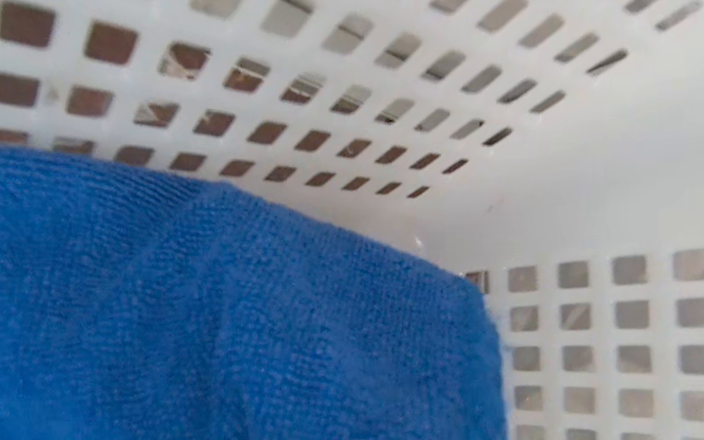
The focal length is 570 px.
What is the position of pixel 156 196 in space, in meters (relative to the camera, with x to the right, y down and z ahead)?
(-0.033, -0.003, 0.099)

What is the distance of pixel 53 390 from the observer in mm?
88

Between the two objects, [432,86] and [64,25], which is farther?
[432,86]

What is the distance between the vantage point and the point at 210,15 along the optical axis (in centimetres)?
8.0

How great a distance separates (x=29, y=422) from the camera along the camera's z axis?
0.285 feet

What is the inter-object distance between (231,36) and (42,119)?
3.1cm

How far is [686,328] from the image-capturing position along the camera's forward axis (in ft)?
0.432

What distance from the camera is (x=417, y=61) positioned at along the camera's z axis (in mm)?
103

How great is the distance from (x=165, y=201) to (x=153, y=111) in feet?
0.046

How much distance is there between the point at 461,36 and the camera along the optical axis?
0.100 metres

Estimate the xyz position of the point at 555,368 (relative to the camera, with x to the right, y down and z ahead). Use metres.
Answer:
(0.055, 0.038, 0.149)

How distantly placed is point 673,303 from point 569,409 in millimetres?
36

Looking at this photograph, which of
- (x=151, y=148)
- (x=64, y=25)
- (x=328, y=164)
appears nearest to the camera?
(x=64, y=25)

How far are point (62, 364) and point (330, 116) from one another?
6.1cm

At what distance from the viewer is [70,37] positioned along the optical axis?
77 mm

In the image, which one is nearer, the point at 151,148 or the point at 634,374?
the point at 151,148

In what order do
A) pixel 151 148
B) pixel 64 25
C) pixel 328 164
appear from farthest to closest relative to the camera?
pixel 328 164, pixel 151 148, pixel 64 25

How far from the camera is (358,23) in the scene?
0.092 metres

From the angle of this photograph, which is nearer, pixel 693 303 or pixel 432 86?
pixel 432 86

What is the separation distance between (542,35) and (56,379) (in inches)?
3.77

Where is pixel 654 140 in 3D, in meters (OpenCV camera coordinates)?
(0.069, -0.016, 0.133)

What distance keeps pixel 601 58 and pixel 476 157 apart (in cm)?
3.4

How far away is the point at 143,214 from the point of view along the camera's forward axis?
0.320 feet
